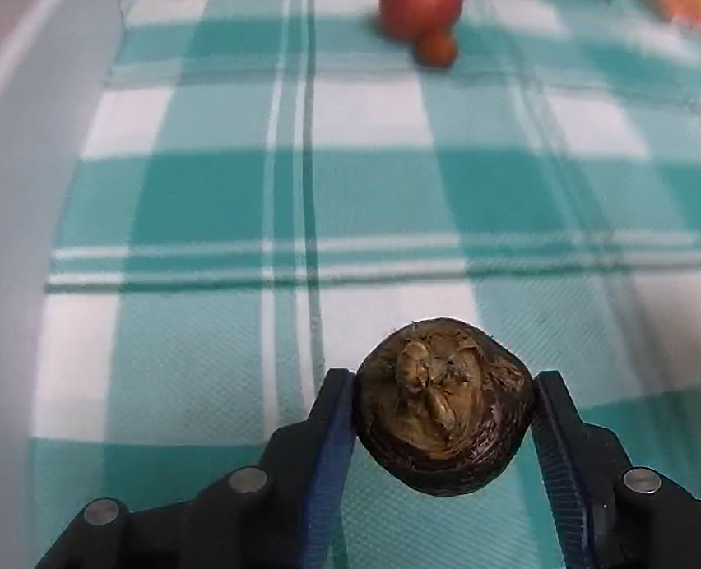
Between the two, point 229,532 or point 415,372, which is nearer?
point 229,532

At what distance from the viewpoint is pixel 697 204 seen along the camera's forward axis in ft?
0.978

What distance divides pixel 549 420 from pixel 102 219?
25.8 centimetres

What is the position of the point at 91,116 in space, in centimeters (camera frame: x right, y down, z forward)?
(-18.6, -11.1, 30.9)

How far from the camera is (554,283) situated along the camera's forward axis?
25.5 centimetres

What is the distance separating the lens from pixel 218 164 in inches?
11.50

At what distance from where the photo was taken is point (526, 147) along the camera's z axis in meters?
0.314

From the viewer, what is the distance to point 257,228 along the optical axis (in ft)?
0.879

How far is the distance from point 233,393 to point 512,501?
129mm

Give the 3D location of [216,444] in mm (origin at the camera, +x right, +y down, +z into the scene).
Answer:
(-59, 68, 205)

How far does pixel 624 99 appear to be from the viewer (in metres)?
0.364

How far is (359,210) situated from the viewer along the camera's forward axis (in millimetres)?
277

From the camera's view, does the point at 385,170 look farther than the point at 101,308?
Yes

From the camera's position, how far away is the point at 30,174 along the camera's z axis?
0.726ft

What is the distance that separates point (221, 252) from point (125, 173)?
0.302 ft

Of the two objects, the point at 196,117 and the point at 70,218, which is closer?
the point at 70,218

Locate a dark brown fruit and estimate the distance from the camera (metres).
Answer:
(444,404), 0.100 metres

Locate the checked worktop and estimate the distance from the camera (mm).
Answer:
[366,170], 294 mm
